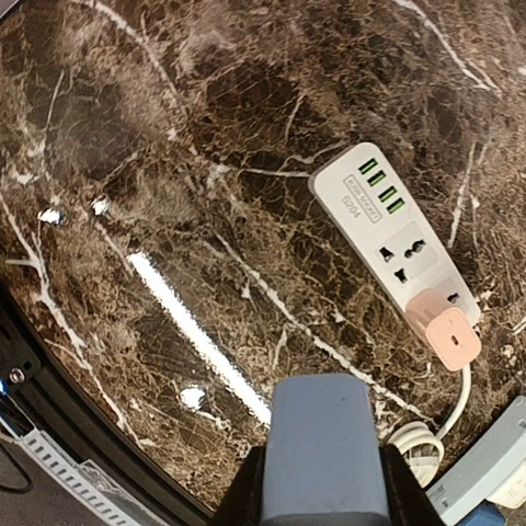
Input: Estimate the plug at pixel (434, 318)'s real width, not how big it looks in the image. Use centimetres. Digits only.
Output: 2.8
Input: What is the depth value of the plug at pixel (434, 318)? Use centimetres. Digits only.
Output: 21.5
